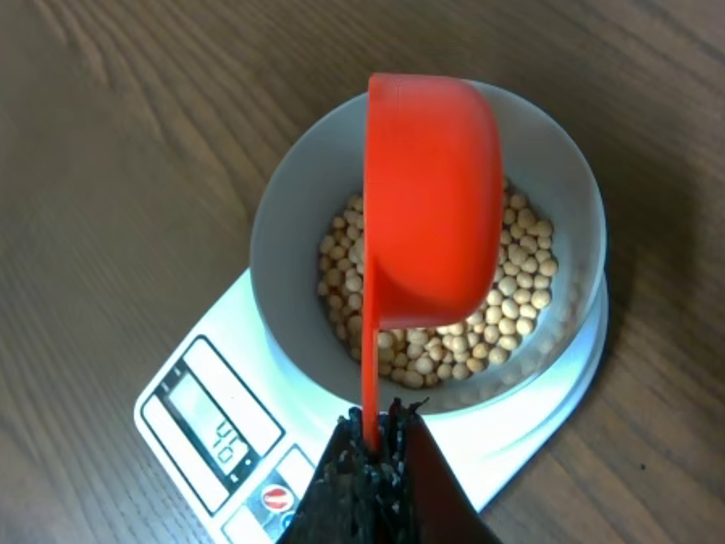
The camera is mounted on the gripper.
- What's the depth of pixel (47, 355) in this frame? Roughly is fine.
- approximately 31 centimetres
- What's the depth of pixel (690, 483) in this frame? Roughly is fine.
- approximately 20 centimetres
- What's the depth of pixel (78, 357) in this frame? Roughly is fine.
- approximately 30 centimetres
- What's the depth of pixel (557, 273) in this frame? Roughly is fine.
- approximately 19 centimetres
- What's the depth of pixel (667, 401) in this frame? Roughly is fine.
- approximately 21 centimetres
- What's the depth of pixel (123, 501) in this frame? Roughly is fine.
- approximately 27 centimetres
